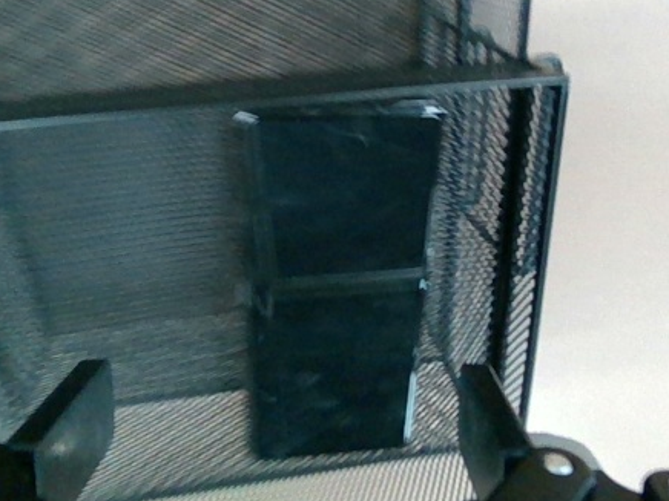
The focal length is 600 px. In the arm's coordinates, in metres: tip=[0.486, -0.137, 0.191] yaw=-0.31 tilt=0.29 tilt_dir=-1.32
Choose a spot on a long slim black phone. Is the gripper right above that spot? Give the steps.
Long slim black phone: pixel (335, 284)
Where the gripper would land: (274, 272)
Gap right in the picture ≈ 0.022 m
Gap up in the picture ≈ -0.008 m
Picture right, in the arm's axes = (cos(yaw), sin(yaw)) = (cos(-0.31), sin(-0.31)) = (0.952, -0.305)
Picture up, in the arm's axes = (-sin(yaw), cos(yaw)) = (0.305, 0.952)
Move = gap right × picture right + gap up × picture up = 0.022 × (0.952, -0.305) + (-0.008) × (0.305, 0.952) = (0.019, -0.014) m
Target = tip + move = (0.486, -0.137) + (0.019, -0.014) = (0.505, -0.151) m
Distance to move = √(0.019² + (-0.014)²) = 0.024 m
Lined up (within 0.02 m)? 0.024 ≥ 0.02, so no
